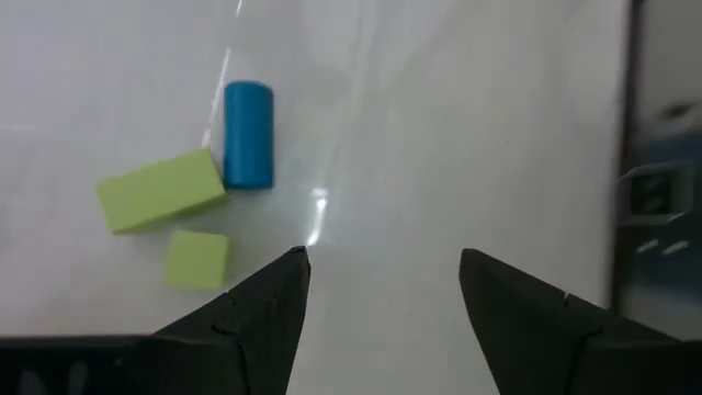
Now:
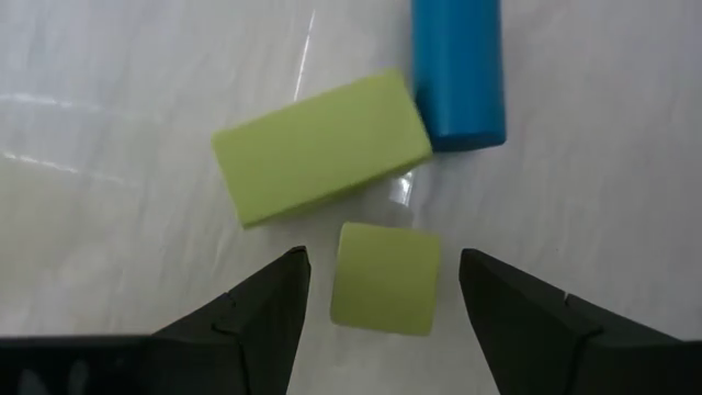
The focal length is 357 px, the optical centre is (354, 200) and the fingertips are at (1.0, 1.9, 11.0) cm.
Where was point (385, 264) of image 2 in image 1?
[198, 252]
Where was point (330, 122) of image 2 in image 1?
[166, 177]
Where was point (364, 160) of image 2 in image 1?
[186, 197]
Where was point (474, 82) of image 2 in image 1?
[253, 155]
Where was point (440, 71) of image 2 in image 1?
[235, 147]
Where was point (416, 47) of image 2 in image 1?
[225, 133]
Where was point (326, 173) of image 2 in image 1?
[163, 204]
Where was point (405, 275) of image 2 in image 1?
[208, 257]
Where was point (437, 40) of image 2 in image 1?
[234, 131]
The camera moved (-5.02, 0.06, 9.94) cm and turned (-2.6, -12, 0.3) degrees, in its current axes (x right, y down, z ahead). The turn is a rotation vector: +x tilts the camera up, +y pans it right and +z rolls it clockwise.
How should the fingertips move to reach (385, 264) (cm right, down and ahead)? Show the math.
Match in image 1: (198, 252)
Lens distortion: small
Corrected for the turn = (198, 252) rotated by (2.6, 12, -0.3) degrees = (281, 233)
Parallax in x = 281 - 385 = -104 px
Pixels from centre = 281 - 354 = -73 px
Depth = (focal length · move right - pixels from centre · move ahead) / parallax = (357 · (-5.02) - (-73) · 9.94) / (-104) = (-1792.14 - (-725.62)) / (-104) = -1066.52 / (-104) = 10.3 cm
Right of the camera = (x - centre x) · depth / focal length = (385 - 354) · 10.3 / 357 = 0.9 cm
Down from the camera = (y - centre y) · depth / focal length = (264 - 200) · 10.3 / 357 = 1.8 cm
Offset = (right, down, depth) - fingertips = (0.9, 1.8, 10.3) - (1.0, 1.9, 11.0) = (-0.1, -0.1, -0.7) cm
Would closing now pinch that exact spot? yes
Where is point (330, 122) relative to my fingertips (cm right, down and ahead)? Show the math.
Match in image 1: (166, 177)
Lens distortion: small
Corrected for the turn = (166, 177) rotated by (2.6, 12, -0.3) degrees = (253, 164)
Parallax in x = 253 - 330 = -77 px
Pixels from centre = 253 - 354 = -101 px
Depth = (focal length · move right - pixels from centre · move ahead) / parallax = (357 · (-5.02) - (-101) · 9.94) / (-77) = (-1792.14 - (-1003.94)) / (-77) = -788.2 / (-77) = 10.2 cm
Right of the camera = (x - centre x) · depth / focal length = (330 - 354) · 10.2 / 357 = -0.7 cm
Down from the camera = (y - centre y) · depth / focal length = (122 - 200) · 10.2 / 357 = -2.2 cm
Offset = (right, down, depth) - fingertips = (-0.7, -2.2, 10.2) - (1.0, 1.9, 11.0) = (-1.7, -4.1, -0.8) cm
Would closing now pinch that exact spot? no
